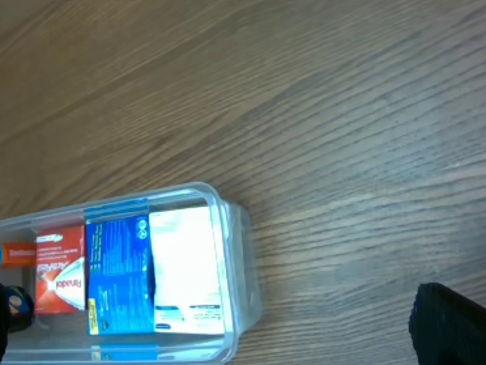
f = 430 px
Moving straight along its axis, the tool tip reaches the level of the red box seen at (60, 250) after 11.9 in.
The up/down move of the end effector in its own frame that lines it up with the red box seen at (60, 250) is 8.6 in down.
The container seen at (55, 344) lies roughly 16.1 in from the fingertips.
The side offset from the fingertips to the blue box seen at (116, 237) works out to 3.5 in to the left.
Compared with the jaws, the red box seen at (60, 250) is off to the left.
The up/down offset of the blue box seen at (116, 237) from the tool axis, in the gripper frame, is 7.3 in down.
